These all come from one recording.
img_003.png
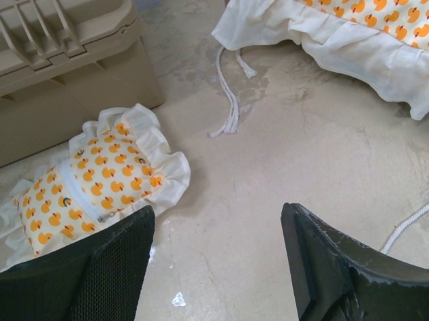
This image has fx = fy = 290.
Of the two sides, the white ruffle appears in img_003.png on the right.
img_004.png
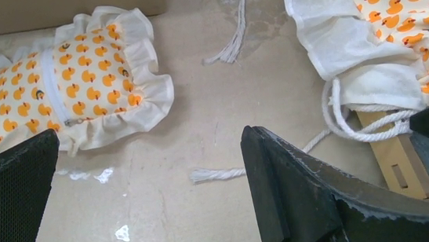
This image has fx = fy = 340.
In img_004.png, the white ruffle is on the left.
